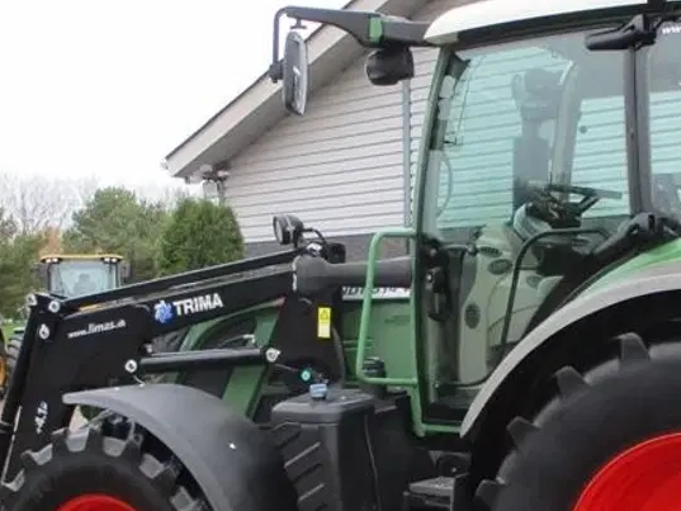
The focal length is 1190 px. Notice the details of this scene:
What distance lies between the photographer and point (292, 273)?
14.5 ft

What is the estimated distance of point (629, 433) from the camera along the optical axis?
9.87ft

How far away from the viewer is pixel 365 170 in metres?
11.0

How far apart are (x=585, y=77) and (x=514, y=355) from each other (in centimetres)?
93

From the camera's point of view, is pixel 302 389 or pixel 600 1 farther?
pixel 302 389

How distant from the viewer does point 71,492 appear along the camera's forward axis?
13.5 feet

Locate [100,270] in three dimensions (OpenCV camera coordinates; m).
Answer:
(-4.09, 0.30, 21.55)

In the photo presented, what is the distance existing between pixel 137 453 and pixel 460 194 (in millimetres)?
1340

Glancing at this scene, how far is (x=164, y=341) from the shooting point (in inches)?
189

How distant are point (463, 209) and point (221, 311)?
1.15 m

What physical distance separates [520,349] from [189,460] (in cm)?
120

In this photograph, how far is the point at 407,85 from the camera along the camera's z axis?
10373 mm

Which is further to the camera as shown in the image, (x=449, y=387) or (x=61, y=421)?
(x=61, y=421)

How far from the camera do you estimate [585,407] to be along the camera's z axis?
307 centimetres

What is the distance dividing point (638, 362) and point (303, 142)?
8750mm

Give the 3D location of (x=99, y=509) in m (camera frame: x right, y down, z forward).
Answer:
(-0.81, 0.87, 4.18)

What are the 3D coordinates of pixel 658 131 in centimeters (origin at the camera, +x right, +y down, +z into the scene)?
(94, -37, 346)

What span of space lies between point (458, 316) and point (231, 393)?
1144 millimetres

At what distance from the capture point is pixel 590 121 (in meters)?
3.66

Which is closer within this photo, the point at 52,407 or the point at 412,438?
the point at 412,438

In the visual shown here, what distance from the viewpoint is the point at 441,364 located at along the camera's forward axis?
3880 mm
